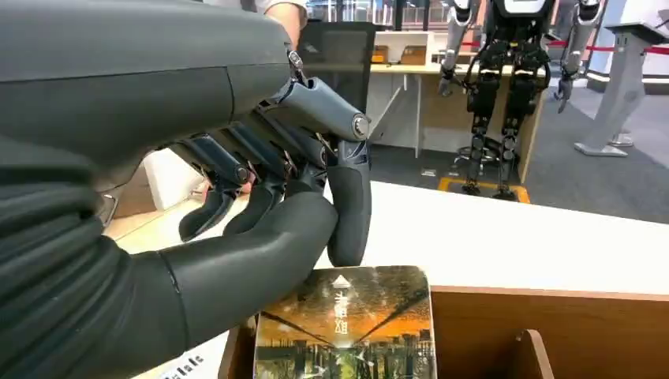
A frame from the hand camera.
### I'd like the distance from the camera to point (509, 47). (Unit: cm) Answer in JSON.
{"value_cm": 169.0}

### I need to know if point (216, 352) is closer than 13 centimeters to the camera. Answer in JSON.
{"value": false}

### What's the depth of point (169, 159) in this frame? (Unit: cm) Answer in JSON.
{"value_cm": 45.1}

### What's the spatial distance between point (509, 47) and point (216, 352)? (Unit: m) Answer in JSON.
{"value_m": 1.927}

